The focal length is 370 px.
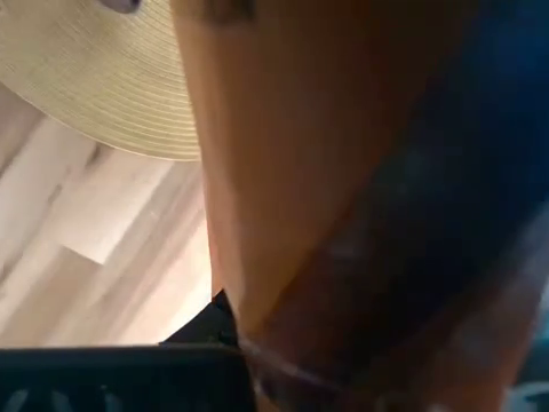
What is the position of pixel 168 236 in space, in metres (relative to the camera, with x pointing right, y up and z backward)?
(-0.090, -0.026, -0.313)

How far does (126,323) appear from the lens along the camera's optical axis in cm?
30.5

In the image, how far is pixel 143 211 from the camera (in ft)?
0.968

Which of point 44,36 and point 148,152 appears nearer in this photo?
point 44,36

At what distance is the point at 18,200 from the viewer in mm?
240

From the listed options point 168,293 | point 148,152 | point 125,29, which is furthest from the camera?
point 168,293

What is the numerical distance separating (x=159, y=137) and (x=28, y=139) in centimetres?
8.8

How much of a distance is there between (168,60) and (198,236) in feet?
0.486

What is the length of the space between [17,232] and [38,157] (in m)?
0.052

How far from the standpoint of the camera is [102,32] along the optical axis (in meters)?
0.248

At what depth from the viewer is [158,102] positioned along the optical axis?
281mm

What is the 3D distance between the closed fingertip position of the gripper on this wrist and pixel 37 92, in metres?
0.221

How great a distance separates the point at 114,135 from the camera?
26.7 centimetres

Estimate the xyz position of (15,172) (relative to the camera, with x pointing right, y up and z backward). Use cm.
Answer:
(-16.8, 2.2, -23.5)

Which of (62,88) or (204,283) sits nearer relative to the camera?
(62,88)

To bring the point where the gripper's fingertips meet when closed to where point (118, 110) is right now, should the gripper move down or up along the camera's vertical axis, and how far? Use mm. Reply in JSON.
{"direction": "up", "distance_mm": 88}

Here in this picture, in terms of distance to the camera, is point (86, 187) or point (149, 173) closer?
point (86, 187)

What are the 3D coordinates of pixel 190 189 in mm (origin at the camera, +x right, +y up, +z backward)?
(-72, 14, -317)

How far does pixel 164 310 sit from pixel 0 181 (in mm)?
163

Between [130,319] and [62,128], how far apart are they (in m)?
0.161

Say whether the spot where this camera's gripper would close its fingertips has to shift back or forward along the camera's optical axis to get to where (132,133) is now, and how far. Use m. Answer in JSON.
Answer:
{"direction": "forward", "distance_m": 0.165}

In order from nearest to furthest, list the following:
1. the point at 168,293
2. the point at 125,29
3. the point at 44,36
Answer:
the point at 44,36
the point at 125,29
the point at 168,293

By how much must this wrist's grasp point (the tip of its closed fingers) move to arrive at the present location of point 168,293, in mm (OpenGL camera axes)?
(-102, -58, -215)

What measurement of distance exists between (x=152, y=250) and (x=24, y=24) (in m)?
0.178

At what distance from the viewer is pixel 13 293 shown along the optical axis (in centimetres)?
24.9

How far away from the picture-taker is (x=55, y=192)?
0.830 feet

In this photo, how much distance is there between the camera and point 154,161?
293 mm
